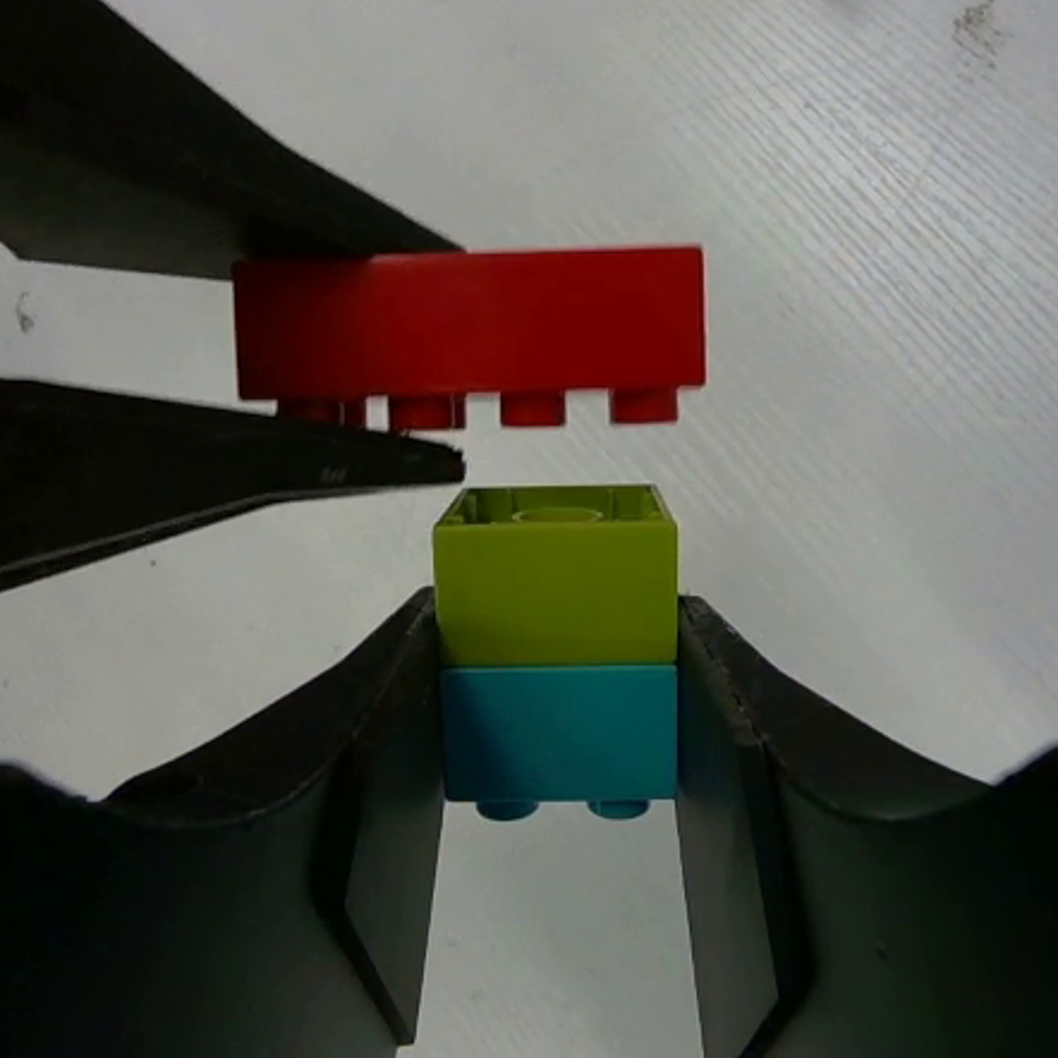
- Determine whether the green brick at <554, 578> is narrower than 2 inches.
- Yes
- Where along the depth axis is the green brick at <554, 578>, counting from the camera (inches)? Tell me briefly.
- 4.9 inches or so.
